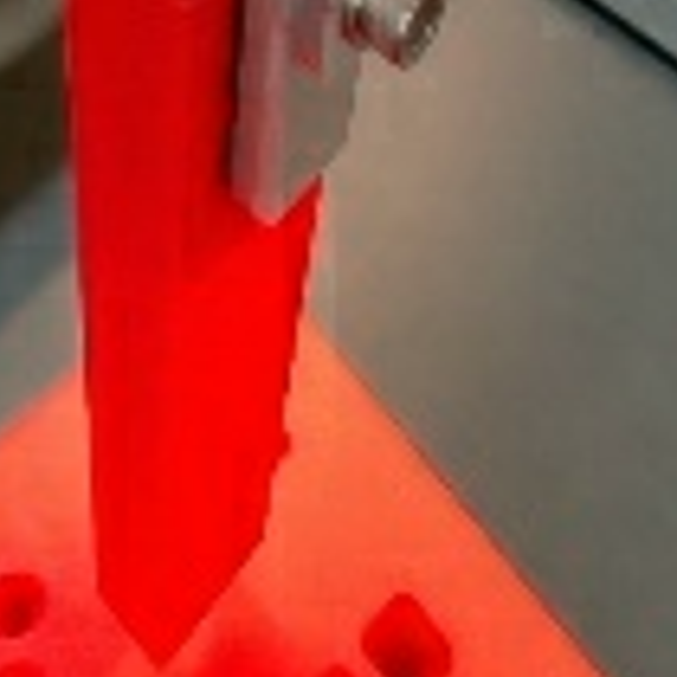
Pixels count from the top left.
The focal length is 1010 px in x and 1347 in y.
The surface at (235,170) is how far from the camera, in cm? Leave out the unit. 14.4
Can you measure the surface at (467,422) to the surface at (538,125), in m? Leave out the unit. 0.122
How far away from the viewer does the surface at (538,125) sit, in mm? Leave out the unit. 442
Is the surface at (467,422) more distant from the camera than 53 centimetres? No.
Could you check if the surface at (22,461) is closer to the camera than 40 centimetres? Yes.
